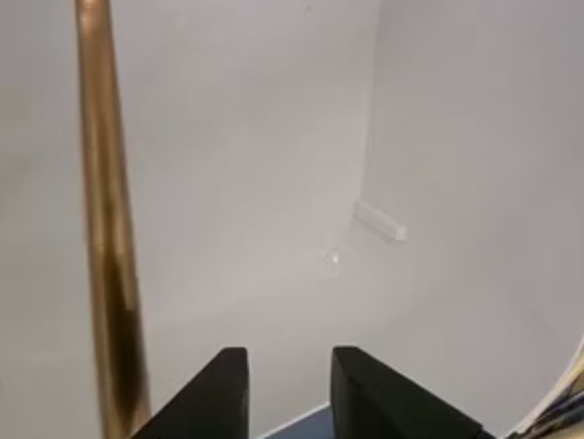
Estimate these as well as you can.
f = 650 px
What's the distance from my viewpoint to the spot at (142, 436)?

About 7.0cm.

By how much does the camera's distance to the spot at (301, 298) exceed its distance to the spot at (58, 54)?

About 8.1cm.

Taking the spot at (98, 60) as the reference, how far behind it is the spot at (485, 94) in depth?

About 2.6cm.

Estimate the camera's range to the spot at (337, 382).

About 9.9cm.

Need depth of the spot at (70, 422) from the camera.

About 18.4cm.

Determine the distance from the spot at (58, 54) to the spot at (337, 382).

About 8.9cm.

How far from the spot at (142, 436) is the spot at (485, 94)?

About 12.7cm.

